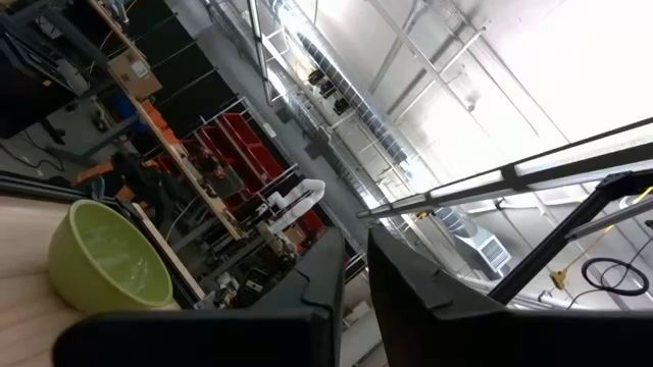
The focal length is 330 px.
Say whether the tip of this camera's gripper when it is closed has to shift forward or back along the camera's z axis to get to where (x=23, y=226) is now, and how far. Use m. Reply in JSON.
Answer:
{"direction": "forward", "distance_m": 0.352}

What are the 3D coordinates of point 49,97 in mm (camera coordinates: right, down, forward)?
(-1821, -583, 2128)

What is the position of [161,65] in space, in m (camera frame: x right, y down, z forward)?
(-2.050, -1.484, 4.018)

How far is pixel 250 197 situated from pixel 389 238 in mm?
3540

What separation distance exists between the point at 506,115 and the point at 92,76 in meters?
3.849

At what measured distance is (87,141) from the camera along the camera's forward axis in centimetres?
316.5

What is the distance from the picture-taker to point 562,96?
2.067 m

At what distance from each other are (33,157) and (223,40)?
3.211 meters

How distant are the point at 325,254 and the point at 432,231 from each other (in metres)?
4.727

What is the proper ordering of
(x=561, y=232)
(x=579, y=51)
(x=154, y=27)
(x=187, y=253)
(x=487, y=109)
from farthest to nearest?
(x=154, y=27)
(x=187, y=253)
(x=487, y=109)
(x=579, y=51)
(x=561, y=232)

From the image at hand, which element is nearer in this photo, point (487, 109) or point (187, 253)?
point (487, 109)

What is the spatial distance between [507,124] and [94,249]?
2769mm

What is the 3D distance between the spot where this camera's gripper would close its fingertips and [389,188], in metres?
4.656

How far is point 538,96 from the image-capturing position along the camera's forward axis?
2.200 meters

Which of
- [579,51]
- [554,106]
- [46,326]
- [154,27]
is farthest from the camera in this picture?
[154,27]

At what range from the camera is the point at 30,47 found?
84.77 inches

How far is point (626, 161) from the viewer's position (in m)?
1.233

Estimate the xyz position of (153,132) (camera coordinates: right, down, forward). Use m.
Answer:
(-1.470, -0.459, 2.752)

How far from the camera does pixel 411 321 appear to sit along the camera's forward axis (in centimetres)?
6.6

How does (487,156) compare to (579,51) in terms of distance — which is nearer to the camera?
(579,51)

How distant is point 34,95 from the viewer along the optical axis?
80.59 inches

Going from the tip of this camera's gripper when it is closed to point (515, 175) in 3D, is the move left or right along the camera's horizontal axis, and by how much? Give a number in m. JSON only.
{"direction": "right", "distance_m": 1.017}

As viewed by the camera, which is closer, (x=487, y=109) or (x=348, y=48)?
(x=487, y=109)

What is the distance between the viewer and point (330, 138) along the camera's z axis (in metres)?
4.802

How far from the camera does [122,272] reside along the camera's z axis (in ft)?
1.749

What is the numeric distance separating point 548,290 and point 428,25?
2.485m

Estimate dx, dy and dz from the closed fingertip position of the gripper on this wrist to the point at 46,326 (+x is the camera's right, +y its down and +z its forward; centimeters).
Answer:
(-34.1, 14.5, 27.3)
